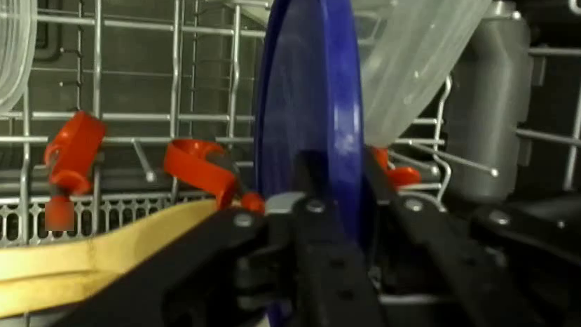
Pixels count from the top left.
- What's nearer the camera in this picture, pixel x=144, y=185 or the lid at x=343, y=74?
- The lid at x=343, y=74.
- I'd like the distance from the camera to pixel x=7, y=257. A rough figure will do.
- 279 millimeters.
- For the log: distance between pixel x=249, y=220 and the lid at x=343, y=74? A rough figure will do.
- 65 millimeters.
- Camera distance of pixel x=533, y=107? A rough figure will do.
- 363 millimeters.
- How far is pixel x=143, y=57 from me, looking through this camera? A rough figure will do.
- 344 millimeters.
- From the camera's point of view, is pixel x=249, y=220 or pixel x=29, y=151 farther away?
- Pixel x=29, y=151.
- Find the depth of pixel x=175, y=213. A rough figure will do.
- 316 millimeters.
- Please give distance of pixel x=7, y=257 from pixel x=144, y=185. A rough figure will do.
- 87 millimeters.
